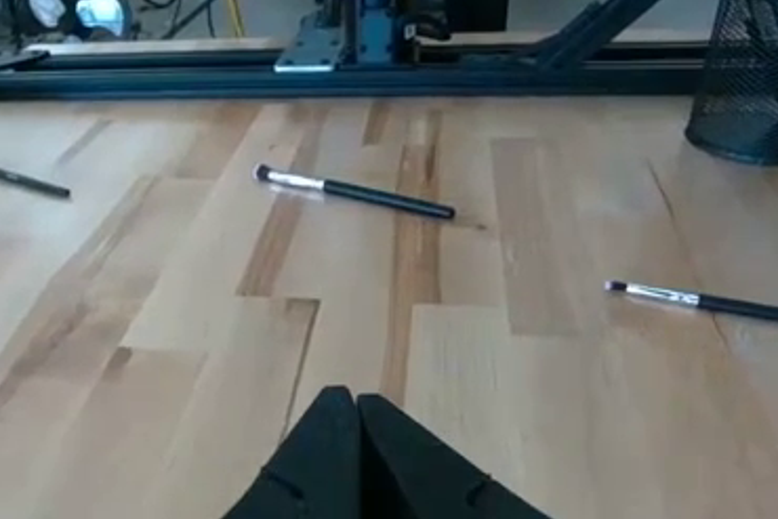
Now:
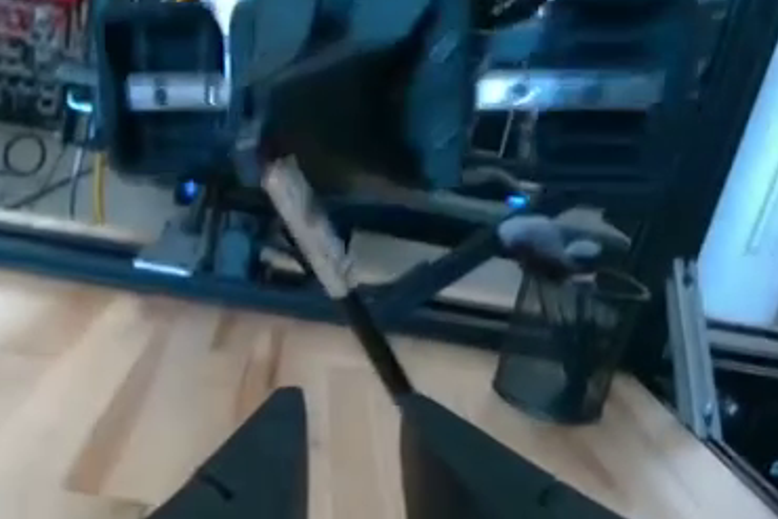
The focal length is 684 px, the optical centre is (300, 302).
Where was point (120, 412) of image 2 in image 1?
[282, 218]
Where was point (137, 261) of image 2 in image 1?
[278, 66]
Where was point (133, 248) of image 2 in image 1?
[272, 54]
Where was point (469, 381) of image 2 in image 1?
[657, 133]
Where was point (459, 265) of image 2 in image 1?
[637, 1]
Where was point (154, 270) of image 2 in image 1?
[296, 71]
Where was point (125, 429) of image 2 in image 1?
[288, 234]
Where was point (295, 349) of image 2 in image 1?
[454, 129]
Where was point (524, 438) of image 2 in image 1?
[727, 188]
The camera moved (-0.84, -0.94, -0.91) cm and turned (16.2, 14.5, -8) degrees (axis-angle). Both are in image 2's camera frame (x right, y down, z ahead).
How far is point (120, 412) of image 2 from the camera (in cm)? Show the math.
Match in image 1: (282, 218)
Lens distortion: small
Without the rotation = (282, 218) rotated by (-16.2, -14.5, 8) degrees = (101, 399)
Parallax in x = 101 − 120 = -19 px
Pixels from centre = 101 − 300 = -199 px
Depth = (focal length × move right − pixels from centre × move ahead) ÷ parallax = (684 × (-0.84) − (-199) × (-0.91)) ÷ (-19) = (-574.56 − 181.09) ÷ (-19) = -755.65 ÷ (-19) = 39.8 cm
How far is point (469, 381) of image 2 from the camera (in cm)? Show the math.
Match in image 1: (657, 133)
Lens distortion: small
Without the rotation = (657, 133) rotated by (-16.2, -14.5, 8) degrees = (459, 370)
Parallax in y = 370 − 381 = -11 px
Pixels from centre = 370 − 302 = 68 px
Depth = (focal length × move down − pixels from centre × move ahead) ÷ parallax = (684 × (-0.94) − 68 × (-0.91)) ÷ (-11) = (-642.96 − (-61.88)) ÷ (-11) = -581.08 ÷ (-11) = 52.8 cm
